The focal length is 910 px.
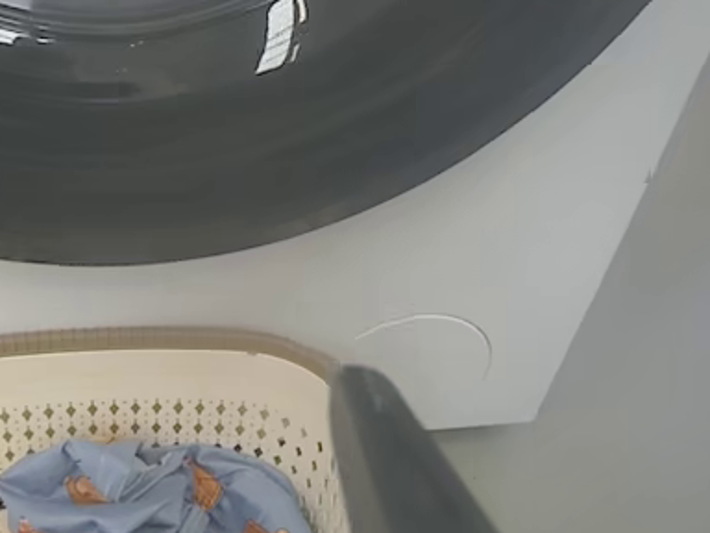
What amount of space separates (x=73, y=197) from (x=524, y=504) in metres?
0.36

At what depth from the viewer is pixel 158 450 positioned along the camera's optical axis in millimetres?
496

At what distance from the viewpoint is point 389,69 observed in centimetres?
36.3

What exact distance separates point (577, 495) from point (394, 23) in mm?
365

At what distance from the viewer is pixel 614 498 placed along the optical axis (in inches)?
24.16

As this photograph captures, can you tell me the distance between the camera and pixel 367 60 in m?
0.36

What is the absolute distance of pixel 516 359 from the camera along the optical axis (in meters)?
0.57

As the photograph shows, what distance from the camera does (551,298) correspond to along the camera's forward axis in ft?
1.78

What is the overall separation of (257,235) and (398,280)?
0.12 meters

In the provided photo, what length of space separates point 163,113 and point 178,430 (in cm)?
21.1

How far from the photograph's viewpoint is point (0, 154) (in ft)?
1.12

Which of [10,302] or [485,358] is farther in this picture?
[485,358]

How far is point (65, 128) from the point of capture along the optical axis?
347 millimetres

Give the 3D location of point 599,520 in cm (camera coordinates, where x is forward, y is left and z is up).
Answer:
(60.0, -14.5, -15.5)

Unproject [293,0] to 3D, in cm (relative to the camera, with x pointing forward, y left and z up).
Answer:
(37.4, 2.5, 10.8)

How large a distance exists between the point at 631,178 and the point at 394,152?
0.539 ft

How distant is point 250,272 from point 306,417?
0.08m

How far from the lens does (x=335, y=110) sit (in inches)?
14.43

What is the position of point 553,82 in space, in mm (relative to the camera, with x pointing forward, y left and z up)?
(375, -75, 71)
